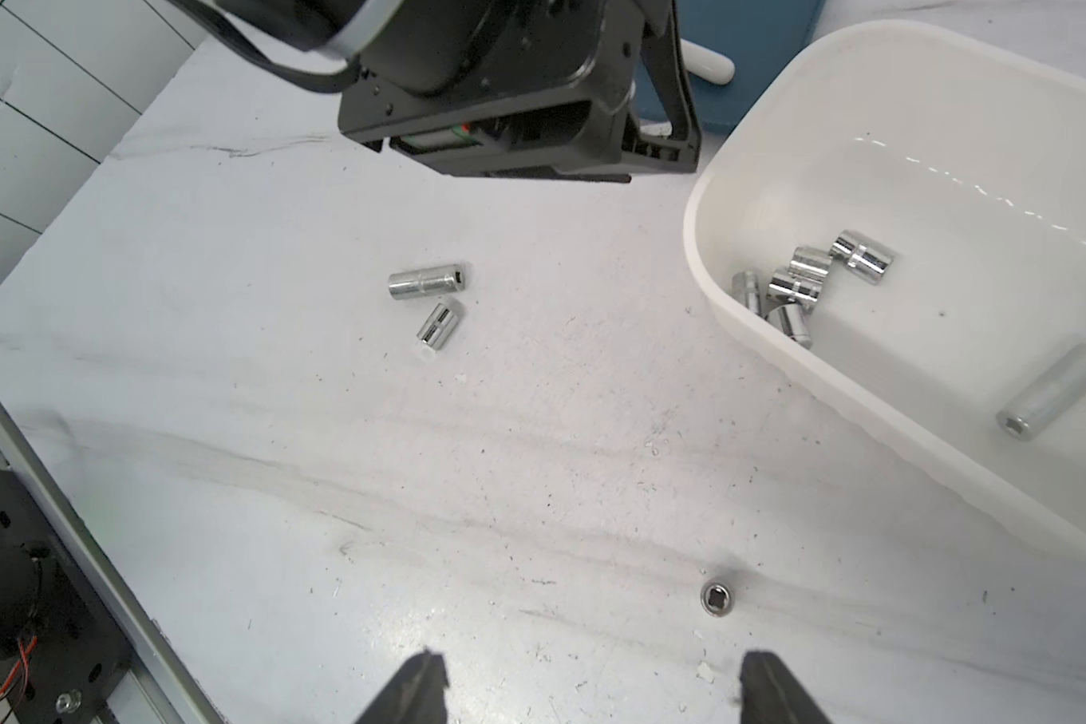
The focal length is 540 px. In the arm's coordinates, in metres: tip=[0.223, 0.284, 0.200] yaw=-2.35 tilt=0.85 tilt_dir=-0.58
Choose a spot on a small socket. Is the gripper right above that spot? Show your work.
Small socket: pixel (865, 258)
Where the gripper would land: (679, 628)
Offset right in the image ≈ 0.110 m
Offset up in the image ≈ 0.175 m
Image right, in the arm's axes = (cos(yaw), sin(yaw)) = (cos(-2.35), sin(-2.35)) = (-0.703, -0.711)
Image up, in the arm's axes = (-sin(yaw), cos(yaw)) = (0.711, -0.703)
Move = offset right × image right + offset up × image up = 0.110 × (-0.703, -0.711) + 0.175 × (0.711, -0.703) = (0.047, -0.201) m
Target = tip + move = (0.223, 0.284) + (0.047, -0.201) = (0.270, 0.083) m
Length of the move = √(0.047² + (-0.201)²) = 0.206 m
Lined up (within 0.02 m)? 0.206 ≥ 0.02, so no
